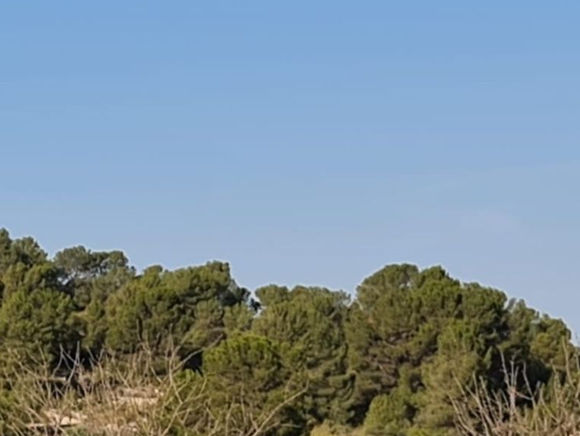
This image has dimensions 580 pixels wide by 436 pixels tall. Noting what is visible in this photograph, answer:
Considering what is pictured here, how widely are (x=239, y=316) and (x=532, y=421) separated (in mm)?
57733

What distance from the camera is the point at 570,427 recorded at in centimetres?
1930

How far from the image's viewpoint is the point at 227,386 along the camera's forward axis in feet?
189

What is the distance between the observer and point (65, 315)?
6898cm

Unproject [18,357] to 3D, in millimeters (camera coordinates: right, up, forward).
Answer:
(-8703, -4470, 46862)

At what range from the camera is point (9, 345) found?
65676 millimetres

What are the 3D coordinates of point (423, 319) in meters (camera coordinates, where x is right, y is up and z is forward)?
(6.27, -4.80, 70.60)

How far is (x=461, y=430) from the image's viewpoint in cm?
3071

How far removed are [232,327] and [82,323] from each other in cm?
886

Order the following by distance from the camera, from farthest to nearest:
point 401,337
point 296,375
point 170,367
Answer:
point 401,337 > point 296,375 > point 170,367

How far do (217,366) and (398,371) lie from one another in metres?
14.0

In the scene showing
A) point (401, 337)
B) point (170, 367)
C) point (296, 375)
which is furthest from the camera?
point (401, 337)

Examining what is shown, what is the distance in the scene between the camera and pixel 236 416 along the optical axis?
51.6 m

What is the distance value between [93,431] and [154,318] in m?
47.5

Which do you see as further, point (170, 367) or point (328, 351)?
point (328, 351)

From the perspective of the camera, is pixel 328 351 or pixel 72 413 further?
pixel 328 351

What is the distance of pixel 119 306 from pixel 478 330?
57.3 feet

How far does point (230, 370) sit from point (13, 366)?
898 centimetres

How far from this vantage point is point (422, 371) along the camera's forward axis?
68.6 metres

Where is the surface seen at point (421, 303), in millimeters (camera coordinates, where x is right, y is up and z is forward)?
(6162, -4050, 70600)

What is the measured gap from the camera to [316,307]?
75.7 meters

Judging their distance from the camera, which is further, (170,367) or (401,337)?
(401,337)

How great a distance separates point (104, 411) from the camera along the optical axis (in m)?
23.0
